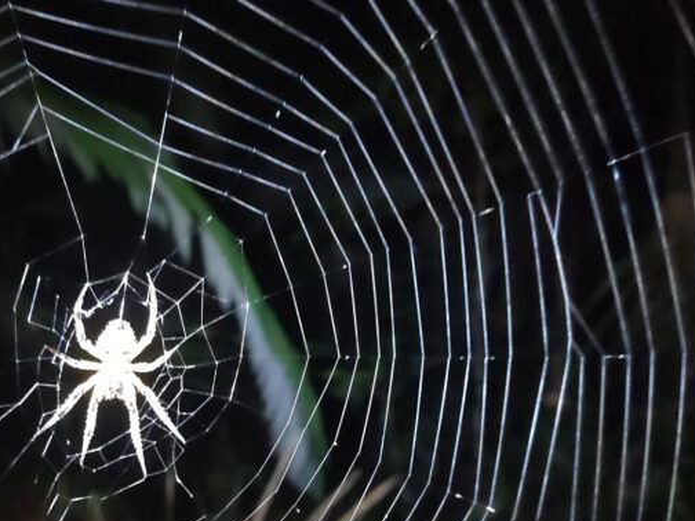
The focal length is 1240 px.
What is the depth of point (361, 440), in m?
0.646
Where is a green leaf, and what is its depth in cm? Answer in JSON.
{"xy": [217, 257], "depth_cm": 62.9}
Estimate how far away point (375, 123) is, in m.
0.601
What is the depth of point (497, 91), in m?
0.576
